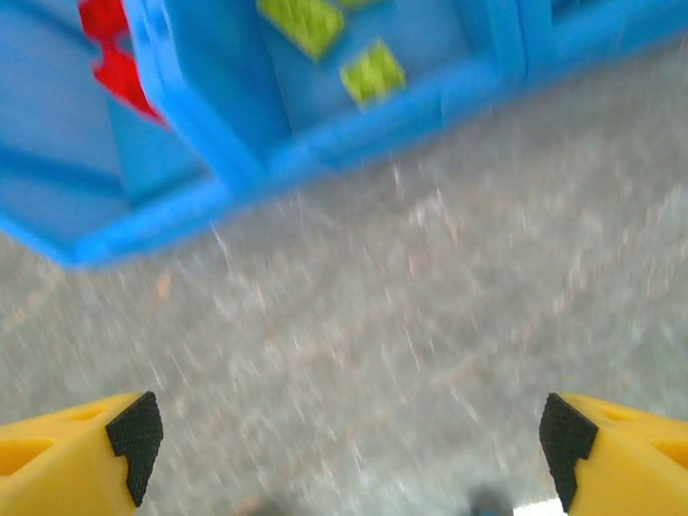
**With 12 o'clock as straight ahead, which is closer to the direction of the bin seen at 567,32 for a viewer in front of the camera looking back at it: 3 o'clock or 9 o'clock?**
9 o'clock

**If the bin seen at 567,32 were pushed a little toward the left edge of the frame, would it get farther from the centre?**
no

